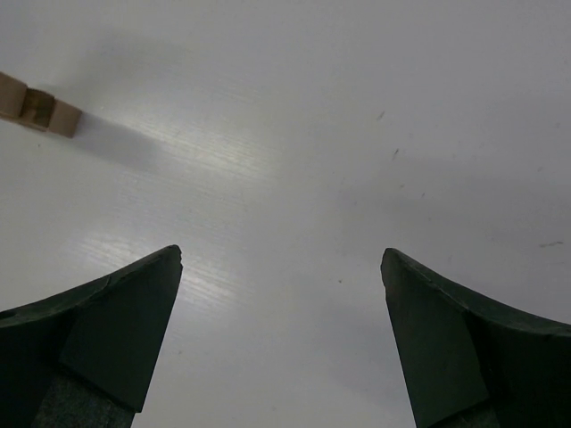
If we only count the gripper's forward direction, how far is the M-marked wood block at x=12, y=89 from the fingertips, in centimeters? Approx. 17.4 centimeters.
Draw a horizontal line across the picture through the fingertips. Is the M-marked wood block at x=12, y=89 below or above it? Above.
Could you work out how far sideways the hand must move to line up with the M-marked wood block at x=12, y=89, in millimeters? 224 millimeters left.
